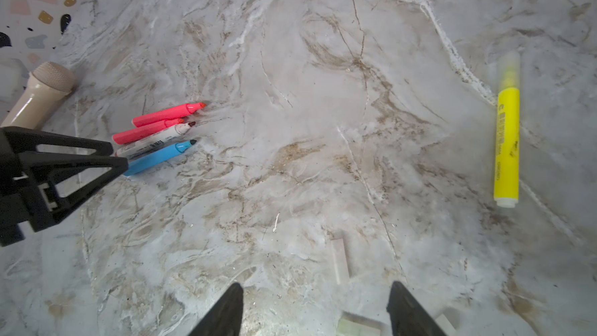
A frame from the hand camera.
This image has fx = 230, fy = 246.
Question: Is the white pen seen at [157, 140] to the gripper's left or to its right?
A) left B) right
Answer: A)

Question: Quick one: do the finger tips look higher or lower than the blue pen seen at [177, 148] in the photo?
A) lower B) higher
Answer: A)

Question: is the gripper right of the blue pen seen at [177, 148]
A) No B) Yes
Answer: B)

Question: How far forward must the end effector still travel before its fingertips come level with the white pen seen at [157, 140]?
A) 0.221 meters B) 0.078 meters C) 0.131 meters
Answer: A)

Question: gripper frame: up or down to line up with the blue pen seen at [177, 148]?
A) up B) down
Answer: B)

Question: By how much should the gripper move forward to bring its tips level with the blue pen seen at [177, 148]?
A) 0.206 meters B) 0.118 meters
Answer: A)

